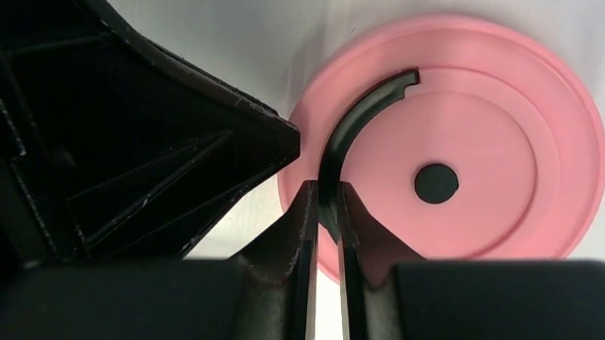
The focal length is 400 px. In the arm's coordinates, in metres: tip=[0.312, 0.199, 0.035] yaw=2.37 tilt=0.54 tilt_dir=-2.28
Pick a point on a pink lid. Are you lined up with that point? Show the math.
Pink lid: at (500, 123)
Spot straight below the gripper: (328, 185)
Gap right in the picture ≈ 0.061 m
Gap up in the picture ≈ 0.025 m
Picture right, in the arm's axes = (cos(yaw), sin(yaw)) = (cos(2.37), sin(2.37)) = (-0.717, 0.697)
Picture up, in the arm's axes = (-sin(yaw), cos(yaw)) = (-0.697, -0.717)
Move = gap right × picture right + gap up × picture up = 0.061 × (-0.717, 0.697) + 0.025 × (-0.697, -0.717) = (-0.061, 0.025) m
Goal = tip + move = (0.312, 0.199) + (-0.061, 0.025) = (0.251, 0.224) m
Distance to move = √((-0.061)² + 0.025²) = 0.066 m
Lined up (within 0.02 m)? 0.066 ≥ 0.02, so no
